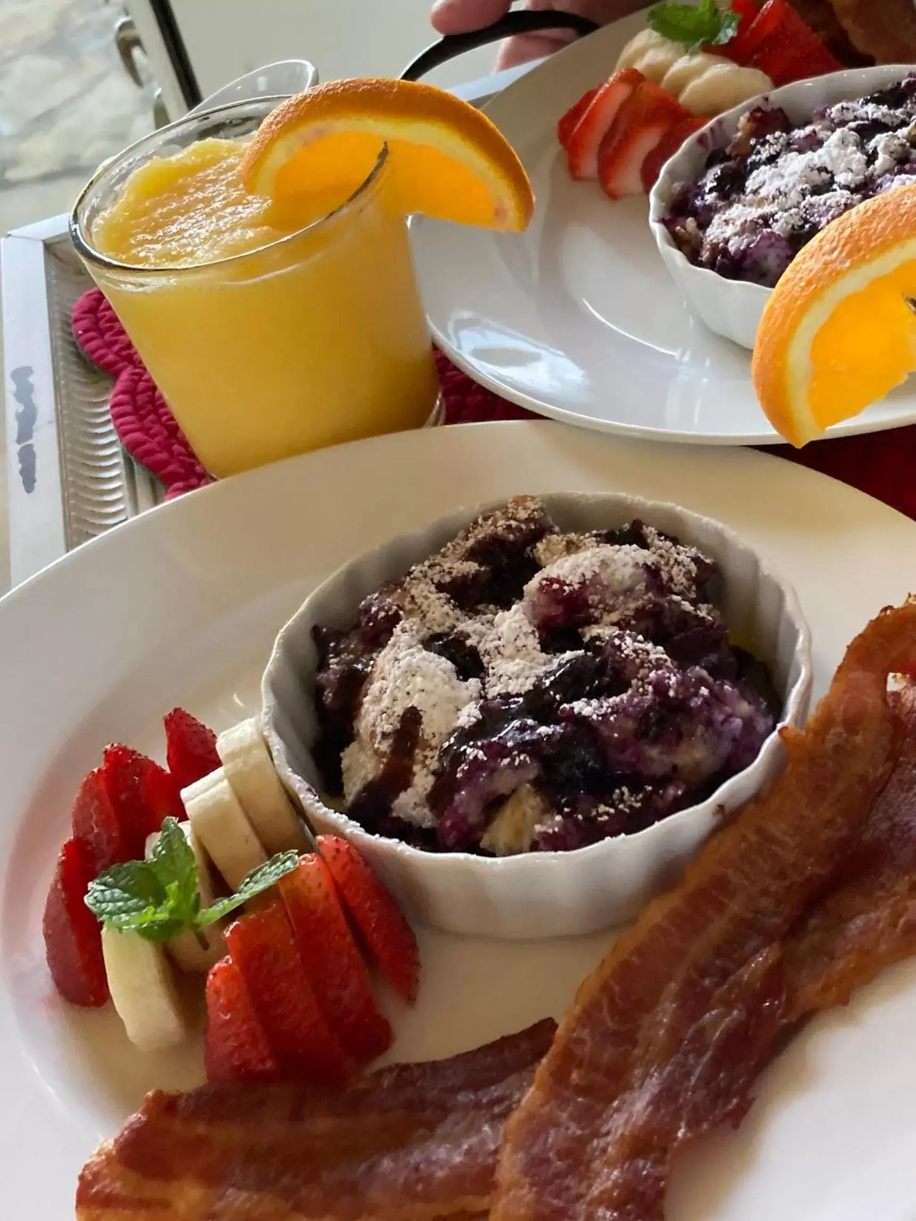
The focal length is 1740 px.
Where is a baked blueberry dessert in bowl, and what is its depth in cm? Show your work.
Pixel: (538, 706)
Edges: (281, 768), (805, 640)
Span in pixels = sqrt((805 - 281)**2 + (768 - 640)**2) = 539 px
Real span ~ 11.4 cm
Distance = focal length * real span / span in pixels = 1740 * 11.4 / 539 = 36.8 cm
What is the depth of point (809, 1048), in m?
0.330
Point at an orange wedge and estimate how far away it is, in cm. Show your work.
Pixel: (418, 153)
Edges: (256, 133), (525, 175)
Span in pixels = sqrt((525 - 256)**2 + (175 - 133)**2) = 272 px
Real span ~ 6.6 cm
Distance = focal length * real span / span in pixels = 1740 * 6.6 / 272 = 42.2 cm
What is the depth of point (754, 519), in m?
0.423
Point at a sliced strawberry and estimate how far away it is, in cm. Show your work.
Pixel: (334, 960)
Edges: (300, 862), (370, 1057)
Span in pixels = sqrt((370 - 300)**2 + (1057 - 862)**2) = 207 px
Real span ~ 4.2 cm
Distance = focal length * real span / span in pixels = 1740 * 4.2 / 207 = 35.3 cm
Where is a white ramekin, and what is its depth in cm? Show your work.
Pixel: (540, 874)
Edges: (305, 811), (809, 660)
Span in pixels = sqrt((809 - 305)**2 + (811 - 660)**2) = 526 px
Real span ~ 11.1 cm
Distance = focal length * real span / span in pixels = 1740 * 11.1 / 526 = 36.7 cm
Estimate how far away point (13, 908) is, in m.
0.394
